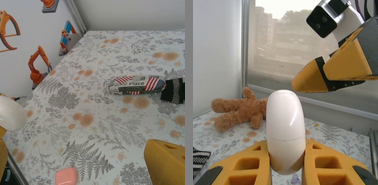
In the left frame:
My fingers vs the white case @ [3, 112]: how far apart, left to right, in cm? Roughly 7.1 cm left for the white case @ [3, 112].
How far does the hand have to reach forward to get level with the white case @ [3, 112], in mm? About 56 mm, forward only.
